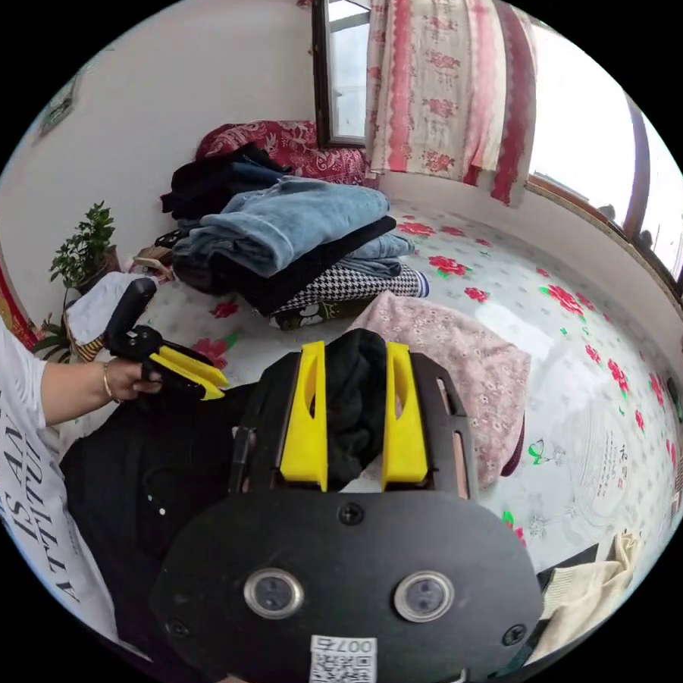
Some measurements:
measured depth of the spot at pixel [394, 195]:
132 cm
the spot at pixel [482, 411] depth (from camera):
22 cm
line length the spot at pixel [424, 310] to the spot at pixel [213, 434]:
40 cm
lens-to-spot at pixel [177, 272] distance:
63 cm
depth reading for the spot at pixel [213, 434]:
28 cm
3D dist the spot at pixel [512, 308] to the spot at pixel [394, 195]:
127 cm
